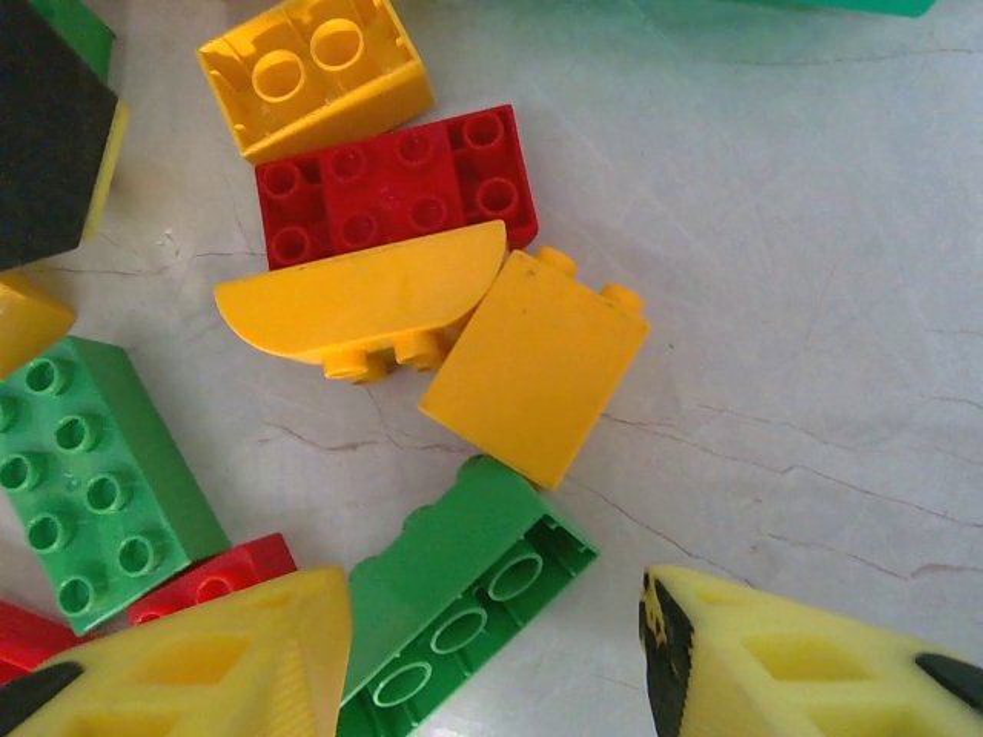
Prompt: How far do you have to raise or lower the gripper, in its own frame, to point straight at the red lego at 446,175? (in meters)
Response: 0.051 m up.

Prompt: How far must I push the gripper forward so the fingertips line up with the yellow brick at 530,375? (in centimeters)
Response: About 3.9 cm.

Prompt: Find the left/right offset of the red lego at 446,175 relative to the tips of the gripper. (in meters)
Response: 0.011 m left.

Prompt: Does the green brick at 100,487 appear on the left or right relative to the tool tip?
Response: Left.

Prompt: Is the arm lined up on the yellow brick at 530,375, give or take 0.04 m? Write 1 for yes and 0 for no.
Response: 1

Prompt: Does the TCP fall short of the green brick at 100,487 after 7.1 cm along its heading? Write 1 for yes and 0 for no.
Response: 0

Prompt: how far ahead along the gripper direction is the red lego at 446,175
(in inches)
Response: About 3.0 in.

